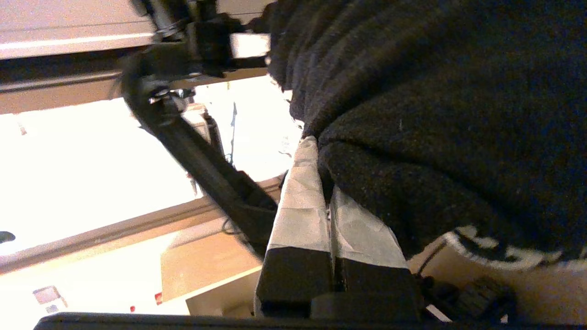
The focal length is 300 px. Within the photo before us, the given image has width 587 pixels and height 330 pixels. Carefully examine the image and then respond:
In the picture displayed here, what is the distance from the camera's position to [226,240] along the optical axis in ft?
5.649

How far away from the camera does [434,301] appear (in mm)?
633

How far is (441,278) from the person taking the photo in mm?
792
